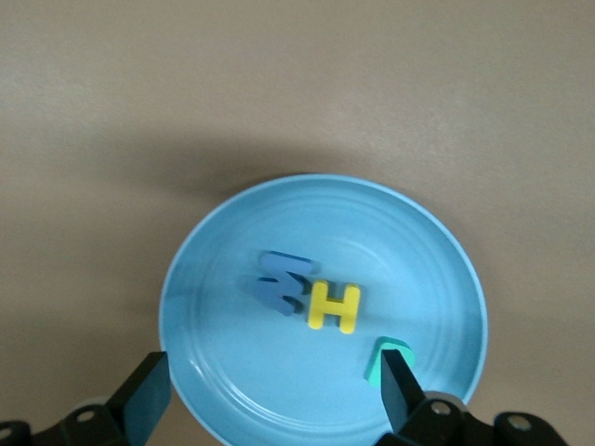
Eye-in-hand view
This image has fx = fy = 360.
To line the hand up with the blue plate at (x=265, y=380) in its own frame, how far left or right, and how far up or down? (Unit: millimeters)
left 12 mm and down 55 mm
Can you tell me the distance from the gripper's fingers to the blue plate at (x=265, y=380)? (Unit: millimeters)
92 mm
